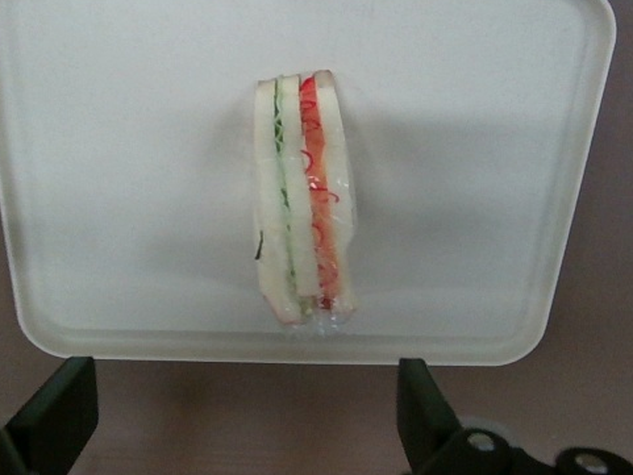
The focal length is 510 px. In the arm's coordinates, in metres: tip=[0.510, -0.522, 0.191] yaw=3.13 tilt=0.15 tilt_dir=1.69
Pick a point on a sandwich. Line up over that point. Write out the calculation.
Sandwich: at (305, 200)
Spot straight below the gripper: (261, 223)
Gap right in the picture ≈ 0.025 m
Gap up in the picture ≈ 0.012 m
Picture right, in the arm's axes = (cos(yaw), sin(yaw)) = (cos(3.13), sin(3.13)) = (-1.000, 0.012)
Picture up, in the arm's axes = (-sin(yaw), cos(yaw)) = (-0.012, -1.000)
Move = gap right × picture right + gap up × picture up = 0.025 × (-1.000, 0.012) + 0.012 × (-0.012, -1.000) = (-0.025, -0.012) m
New position = tip + move = (0.510, -0.522) + (-0.025, -0.012) = (0.485, -0.534) m
Distance to move = √((-0.025)² + (-0.012)²) = 0.028 m
Lined up before the move (within 0.02 m)? 0.028 ≥ 0.02, so no
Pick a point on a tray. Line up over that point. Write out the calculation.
Tray: at (103, 62)
Spot straight below the gripper: (261, 223)
Gap right in the picture ≈ -0.095 m
Gap up in the picture ≈ 0.085 m
Picture right, in the arm's axes = (cos(yaw), sin(yaw)) = (cos(3.13), sin(3.13)) = (-1.000, 0.012)
Picture up, in the arm's axes = (-sin(yaw), cos(yaw)) = (-0.012, -1.000)
Move = gap right × picture right + gap up × picture up = -0.095 × (-1.000, 0.012) + 0.085 × (-0.012, -1.000) = (0.094, -0.086) m
New position = tip + move = (0.510, -0.522) + (0.094, -0.086) = (0.604, -0.608) m
Distance to move = √(0.094² + (-0.086)²) = 0.127 m
Lined up before the move (within 0.02 m)? 0.127 ≥ 0.02, so no
